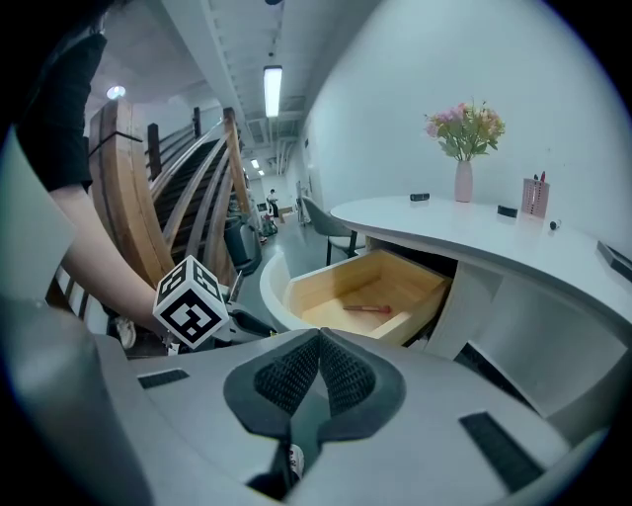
<question>Which has more distance from the camera: the thin reddish stick at (371, 308) or the drawer at (380, 288)?</question>
<answer>drawer</answer>
<question>What distance separates the spot at (252, 303) from the camera in cm? Round it. Just the number.</question>
<answer>131</answer>
<question>What depth does the camera see the spot at (238, 162) at in cm? Round it. Just the number.</question>
<answer>197</answer>
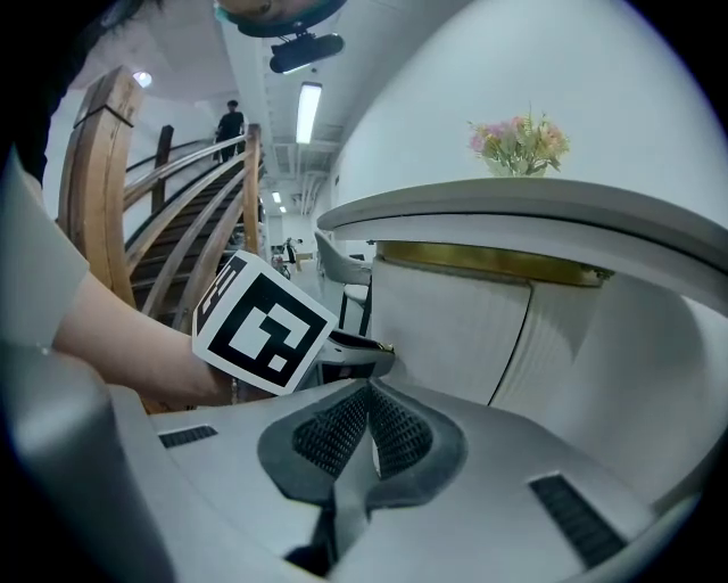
<question>Which has more distance from the camera: the spot at (347, 157) or the spot at (416, 288)?</question>
<answer>spot at (347, 157)</answer>
<question>What distance separates the spot at (331, 223) from the camera in cm? Round it. Just the number.</question>
<answer>19</answer>
<question>What depth does the camera see the spot at (400, 396) at in cm? Round it. Just the number.</question>
<answer>8</answer>
